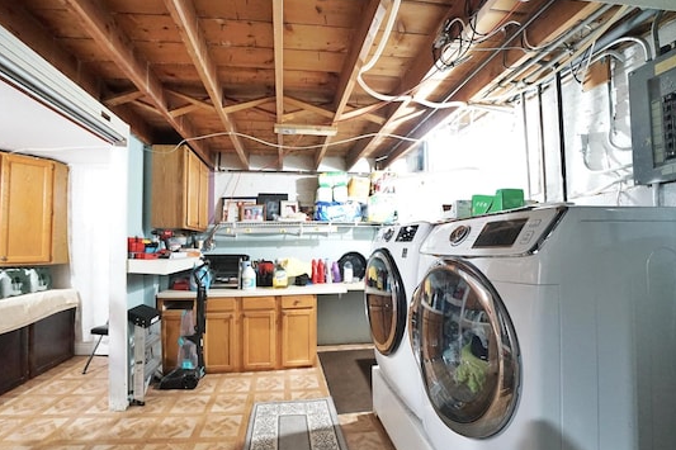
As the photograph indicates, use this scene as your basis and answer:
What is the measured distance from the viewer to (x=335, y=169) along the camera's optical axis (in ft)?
12.8

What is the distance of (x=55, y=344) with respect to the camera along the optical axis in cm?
283

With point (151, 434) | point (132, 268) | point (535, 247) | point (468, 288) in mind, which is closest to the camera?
point (535, 247)

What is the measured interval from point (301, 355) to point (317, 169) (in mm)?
2129

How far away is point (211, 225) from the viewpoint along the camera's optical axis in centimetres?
344

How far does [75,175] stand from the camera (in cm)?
313

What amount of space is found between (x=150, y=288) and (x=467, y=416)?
9.23ft

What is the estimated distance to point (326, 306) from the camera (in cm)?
361

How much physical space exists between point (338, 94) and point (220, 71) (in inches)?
31.9

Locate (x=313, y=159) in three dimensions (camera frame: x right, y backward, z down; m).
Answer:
(-0.32, -3.80, -0.81)

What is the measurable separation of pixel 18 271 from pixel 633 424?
410cm

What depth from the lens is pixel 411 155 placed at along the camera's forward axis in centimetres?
387

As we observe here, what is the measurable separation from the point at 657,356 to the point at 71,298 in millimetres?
4238

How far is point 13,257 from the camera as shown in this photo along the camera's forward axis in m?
2.54

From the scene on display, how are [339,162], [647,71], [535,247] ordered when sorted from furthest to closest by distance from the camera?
[339,162], [647,71], [535,247]

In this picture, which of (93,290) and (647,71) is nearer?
(647,71)

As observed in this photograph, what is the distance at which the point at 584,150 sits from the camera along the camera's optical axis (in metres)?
1.83

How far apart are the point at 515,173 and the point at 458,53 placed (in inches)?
43.1

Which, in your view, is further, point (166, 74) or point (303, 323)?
point (303, 323)

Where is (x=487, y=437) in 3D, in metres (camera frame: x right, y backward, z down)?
(0.45, -0.93, 0.66)

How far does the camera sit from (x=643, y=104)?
57.8 inches

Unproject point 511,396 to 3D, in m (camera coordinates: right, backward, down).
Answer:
(0.48, -0.86, 0.48)

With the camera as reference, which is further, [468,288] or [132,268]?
[132,268]
